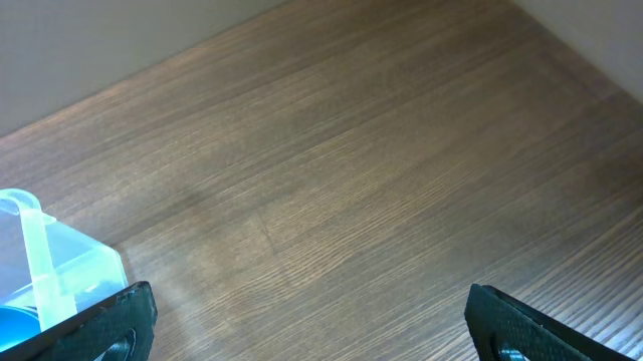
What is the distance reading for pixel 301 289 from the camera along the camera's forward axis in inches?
13.53

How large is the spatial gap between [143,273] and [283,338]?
17.2 centimetres

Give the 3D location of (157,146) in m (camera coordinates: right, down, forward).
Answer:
(-0.209, -0.042, 0.421)

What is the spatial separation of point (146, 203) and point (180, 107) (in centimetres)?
13.9

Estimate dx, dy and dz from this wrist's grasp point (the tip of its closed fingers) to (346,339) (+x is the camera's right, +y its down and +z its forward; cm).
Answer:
(2.7, 12.5, 22.8)

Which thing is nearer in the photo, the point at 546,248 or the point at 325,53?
the point at 546,248

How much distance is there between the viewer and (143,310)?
8.8 centimetres

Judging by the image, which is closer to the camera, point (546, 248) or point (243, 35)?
point (546, 248)

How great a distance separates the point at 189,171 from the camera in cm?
40.5

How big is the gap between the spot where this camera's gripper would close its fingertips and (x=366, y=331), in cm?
26.2

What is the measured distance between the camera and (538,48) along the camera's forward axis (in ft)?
1.49

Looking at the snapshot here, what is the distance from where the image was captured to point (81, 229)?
382mm

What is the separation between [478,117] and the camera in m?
0.41

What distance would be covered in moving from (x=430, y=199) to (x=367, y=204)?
0.240 ft

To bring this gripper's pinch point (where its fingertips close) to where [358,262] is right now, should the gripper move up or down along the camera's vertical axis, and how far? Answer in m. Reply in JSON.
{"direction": "down", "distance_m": 0.055}

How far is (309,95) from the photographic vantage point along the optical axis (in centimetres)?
44.1

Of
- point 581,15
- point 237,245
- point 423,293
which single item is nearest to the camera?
point 423,293

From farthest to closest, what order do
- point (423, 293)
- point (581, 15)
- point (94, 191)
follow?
point (581, 15), point (94, 191), point (423, 293)

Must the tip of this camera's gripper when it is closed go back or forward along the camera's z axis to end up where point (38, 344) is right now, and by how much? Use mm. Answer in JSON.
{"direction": "back", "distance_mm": 36}

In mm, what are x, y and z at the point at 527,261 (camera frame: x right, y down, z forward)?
(222, 87, 343)

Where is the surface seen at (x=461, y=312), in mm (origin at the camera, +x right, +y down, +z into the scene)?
(144, 134, 327)

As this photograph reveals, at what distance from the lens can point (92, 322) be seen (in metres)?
0.07

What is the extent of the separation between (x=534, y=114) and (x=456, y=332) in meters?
0.29

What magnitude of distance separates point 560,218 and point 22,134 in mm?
685

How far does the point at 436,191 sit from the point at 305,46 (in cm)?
27.8

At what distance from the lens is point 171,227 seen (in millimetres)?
378

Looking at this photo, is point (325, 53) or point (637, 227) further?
point (325, 53)
